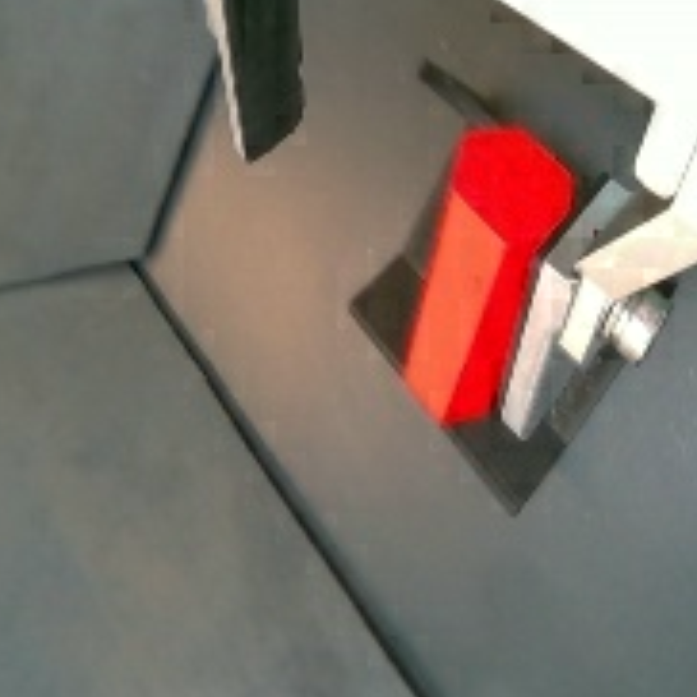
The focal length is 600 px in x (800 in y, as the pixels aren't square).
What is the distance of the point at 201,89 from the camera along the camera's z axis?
1.344 feet

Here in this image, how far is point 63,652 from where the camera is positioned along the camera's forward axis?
0.364 meters

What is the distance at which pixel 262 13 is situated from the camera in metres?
0.145

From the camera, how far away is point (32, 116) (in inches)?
16.10

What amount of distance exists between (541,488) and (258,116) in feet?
0.735

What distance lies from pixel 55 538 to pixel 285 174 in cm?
23.3

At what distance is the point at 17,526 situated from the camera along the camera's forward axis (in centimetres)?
39.2

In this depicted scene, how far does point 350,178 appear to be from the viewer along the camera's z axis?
0.361 metres

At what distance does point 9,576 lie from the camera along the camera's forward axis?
381 millimetres

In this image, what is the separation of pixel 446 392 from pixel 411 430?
2.98 inches

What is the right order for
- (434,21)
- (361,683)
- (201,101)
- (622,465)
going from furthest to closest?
(201,101)
(361,683)
(434,21)
(622,465)

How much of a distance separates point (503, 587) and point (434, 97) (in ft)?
0.680

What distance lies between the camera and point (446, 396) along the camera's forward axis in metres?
0.282

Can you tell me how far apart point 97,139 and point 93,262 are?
74mm

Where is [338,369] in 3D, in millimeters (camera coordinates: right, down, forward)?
(-6, 10, 376)

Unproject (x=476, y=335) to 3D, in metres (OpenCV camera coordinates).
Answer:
(0.053, -0.004, 0.248)

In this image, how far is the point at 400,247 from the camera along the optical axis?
1.138ft

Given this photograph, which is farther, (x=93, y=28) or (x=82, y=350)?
(x=82, y=350)

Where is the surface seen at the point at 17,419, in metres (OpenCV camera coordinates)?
(-0.233, 0.037, 0.420)

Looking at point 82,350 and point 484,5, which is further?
point 82,350

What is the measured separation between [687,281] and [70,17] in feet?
1.240

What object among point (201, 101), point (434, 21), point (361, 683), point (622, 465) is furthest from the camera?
point (201, 101)

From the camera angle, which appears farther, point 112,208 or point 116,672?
point 112,208
